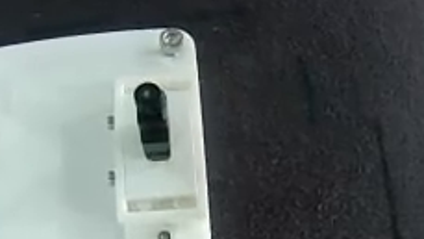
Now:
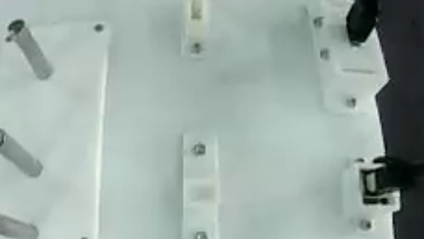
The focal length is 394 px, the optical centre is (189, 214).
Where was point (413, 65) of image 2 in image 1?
[290, 145]
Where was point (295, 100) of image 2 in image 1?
out of view
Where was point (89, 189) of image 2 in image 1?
out of view
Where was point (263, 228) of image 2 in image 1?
out of view
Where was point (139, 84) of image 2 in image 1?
out of view
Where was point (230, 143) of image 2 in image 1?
out of view
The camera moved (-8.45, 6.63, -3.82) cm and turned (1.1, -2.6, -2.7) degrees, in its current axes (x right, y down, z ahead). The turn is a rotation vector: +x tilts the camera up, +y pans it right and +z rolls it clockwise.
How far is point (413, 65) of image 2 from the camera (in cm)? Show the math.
In image 1: (290, 145)
Lens distortion: too large to triangulate
Depth ~ 19.7 cm
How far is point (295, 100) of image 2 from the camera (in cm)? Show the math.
In image 1: out of view, so can't triangulate
Depth ~ 18.3 cm
